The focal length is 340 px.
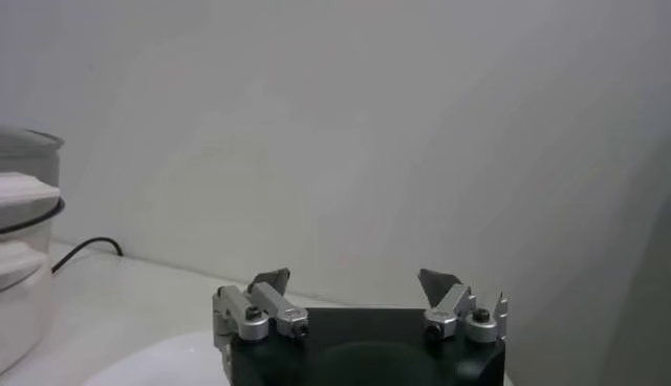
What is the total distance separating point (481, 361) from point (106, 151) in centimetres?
68.0

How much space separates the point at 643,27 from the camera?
0.448 m

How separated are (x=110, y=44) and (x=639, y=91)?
809mm

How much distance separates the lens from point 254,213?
0.575m

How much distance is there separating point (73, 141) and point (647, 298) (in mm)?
967

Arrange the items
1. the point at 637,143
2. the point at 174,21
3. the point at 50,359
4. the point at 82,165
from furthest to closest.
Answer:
1. the point at 82,165
2. the point at 174,21
3. the point at 637,143
4. the point at 50,359

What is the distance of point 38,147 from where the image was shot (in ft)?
1.040

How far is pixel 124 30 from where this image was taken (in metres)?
0.569

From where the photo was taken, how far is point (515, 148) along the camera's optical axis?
1.622ft

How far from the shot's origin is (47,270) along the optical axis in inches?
14.33

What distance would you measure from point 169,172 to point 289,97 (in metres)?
0.250

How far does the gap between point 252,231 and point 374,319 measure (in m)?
0.452

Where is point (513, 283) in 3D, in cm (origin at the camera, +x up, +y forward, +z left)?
(-13.7, 52.4, -26.7)

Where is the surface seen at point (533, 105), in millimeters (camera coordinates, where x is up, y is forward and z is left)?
(126, 482, -274)

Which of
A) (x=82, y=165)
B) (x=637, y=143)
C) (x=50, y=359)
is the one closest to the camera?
(x=50, y=359)

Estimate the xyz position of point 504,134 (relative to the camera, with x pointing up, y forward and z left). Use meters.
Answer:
(0.086, 0.494, -0.239)

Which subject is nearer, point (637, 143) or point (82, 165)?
point (637, 143)

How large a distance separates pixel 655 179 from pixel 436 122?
1.018 ft

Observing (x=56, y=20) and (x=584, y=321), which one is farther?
(x=56, y=20)

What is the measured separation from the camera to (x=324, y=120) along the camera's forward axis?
1.757 ft

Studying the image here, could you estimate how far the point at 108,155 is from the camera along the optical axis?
604 mm

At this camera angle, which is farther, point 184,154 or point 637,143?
point 184,154

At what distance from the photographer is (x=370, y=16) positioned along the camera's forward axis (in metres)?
0.502
